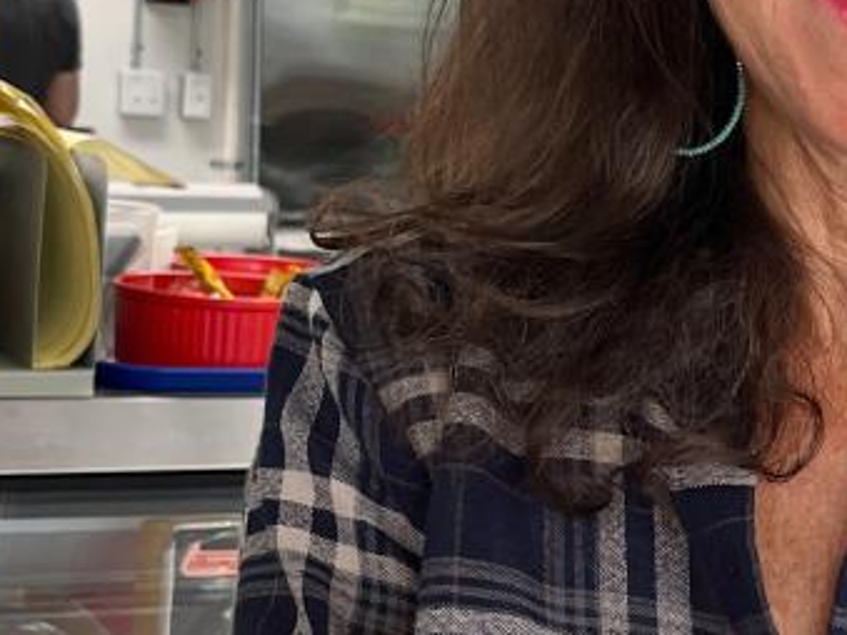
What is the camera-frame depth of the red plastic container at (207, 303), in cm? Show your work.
Opposite edges: (114, 307), (281, 316)
Actual size parallel to the image plane ≈ 19.8 cm
Size in pixels = √((281 - 114)² + (316 - 307)²) = 167 px
Focal length ≈ 2350 px
Distance from the camera = focal length · actual size / size in pixels = 2350 · 19.8 / 167 = 278.6 cm
